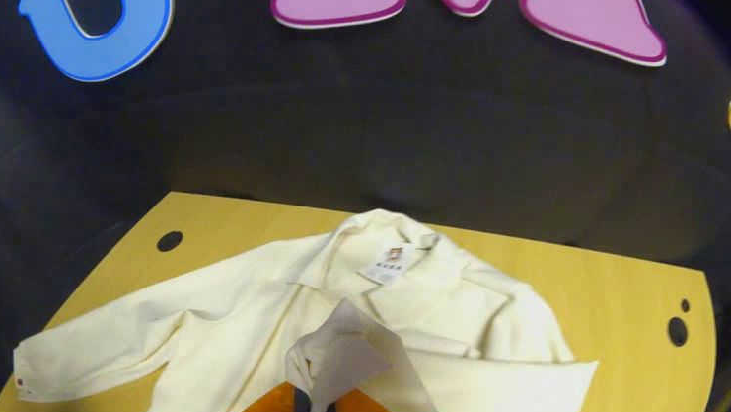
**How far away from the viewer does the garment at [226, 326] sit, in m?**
0.324 meters

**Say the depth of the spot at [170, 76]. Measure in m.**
0.316 meters

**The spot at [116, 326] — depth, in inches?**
12.0 inches

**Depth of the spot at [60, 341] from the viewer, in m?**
0.259 meters

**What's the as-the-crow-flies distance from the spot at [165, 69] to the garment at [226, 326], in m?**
0.377 meters

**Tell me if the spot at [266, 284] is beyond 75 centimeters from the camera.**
No

